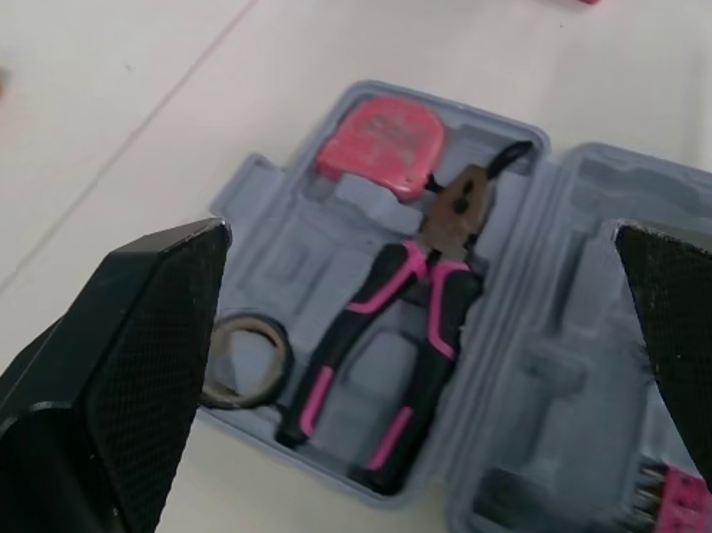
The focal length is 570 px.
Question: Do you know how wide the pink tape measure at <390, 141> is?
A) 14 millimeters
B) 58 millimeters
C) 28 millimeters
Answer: B) 58 millimeters

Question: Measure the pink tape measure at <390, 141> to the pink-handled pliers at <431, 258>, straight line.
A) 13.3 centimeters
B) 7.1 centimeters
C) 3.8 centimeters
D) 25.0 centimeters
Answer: B) 7.1 centimeters

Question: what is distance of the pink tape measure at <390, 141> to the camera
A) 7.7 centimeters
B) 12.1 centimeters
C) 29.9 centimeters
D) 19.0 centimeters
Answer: C) 29.9 centimeters

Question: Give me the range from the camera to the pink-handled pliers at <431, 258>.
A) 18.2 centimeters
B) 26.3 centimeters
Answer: B) 26.3 centimeters

